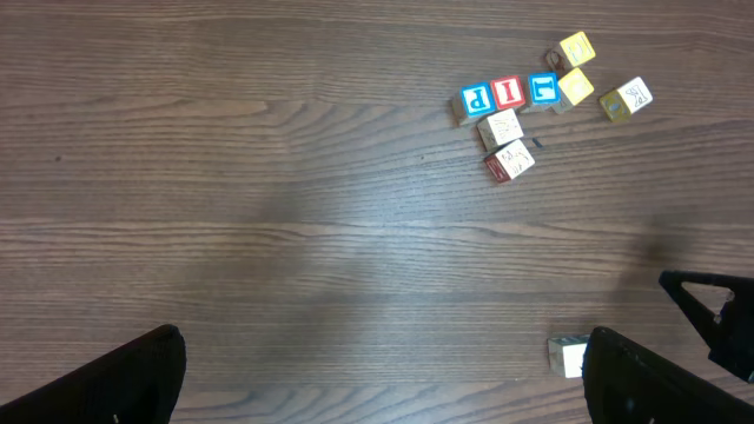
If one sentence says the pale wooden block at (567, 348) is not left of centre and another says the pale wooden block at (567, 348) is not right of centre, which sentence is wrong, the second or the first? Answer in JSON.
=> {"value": "the second"}
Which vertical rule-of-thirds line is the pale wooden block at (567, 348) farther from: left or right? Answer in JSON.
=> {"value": "left"}
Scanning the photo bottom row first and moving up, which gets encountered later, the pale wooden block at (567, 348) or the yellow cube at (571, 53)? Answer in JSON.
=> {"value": "the yellow cube"}
